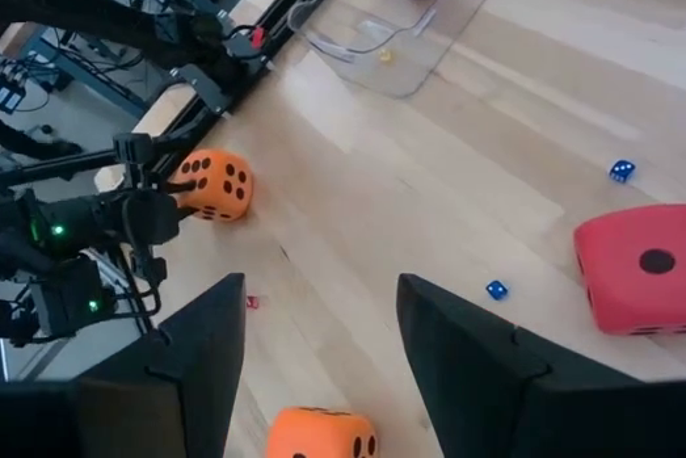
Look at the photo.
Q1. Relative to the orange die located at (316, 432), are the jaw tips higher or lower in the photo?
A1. higher

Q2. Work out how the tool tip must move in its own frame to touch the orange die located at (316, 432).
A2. right by 1.5 cm / down by 24.3 cm / forward by 18.1 cm

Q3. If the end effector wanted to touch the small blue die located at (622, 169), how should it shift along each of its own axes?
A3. right by 28.1 cm / down by 3.3 cm / forward by 26.4 cm

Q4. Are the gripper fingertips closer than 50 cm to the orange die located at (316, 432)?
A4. yes

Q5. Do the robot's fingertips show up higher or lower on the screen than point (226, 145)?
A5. lower

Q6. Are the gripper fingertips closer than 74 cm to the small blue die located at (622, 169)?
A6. yes

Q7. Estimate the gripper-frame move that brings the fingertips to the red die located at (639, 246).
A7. right by 22.9 cm / down by 6.2 cm / forward by 16.7 cm

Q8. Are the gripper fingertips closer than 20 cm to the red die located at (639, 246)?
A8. no

